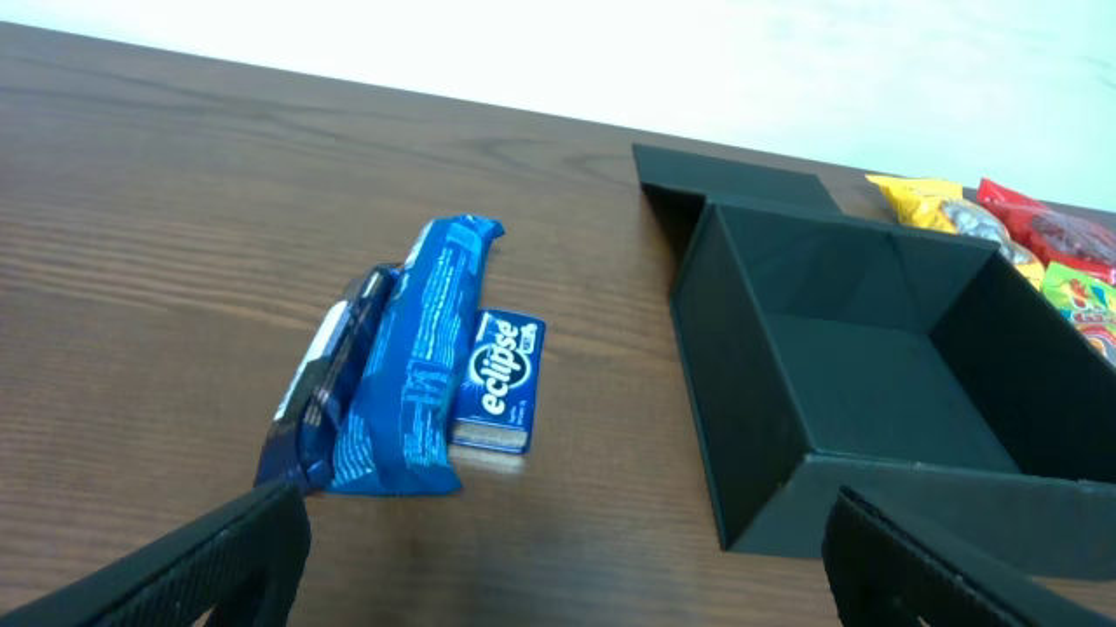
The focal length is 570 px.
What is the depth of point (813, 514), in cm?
23.6
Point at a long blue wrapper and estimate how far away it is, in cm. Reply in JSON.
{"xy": [389, 453], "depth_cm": 23.3}
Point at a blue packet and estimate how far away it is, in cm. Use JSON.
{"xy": [494, 403], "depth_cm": 27.1}
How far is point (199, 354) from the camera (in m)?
0.289
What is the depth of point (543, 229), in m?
0.432
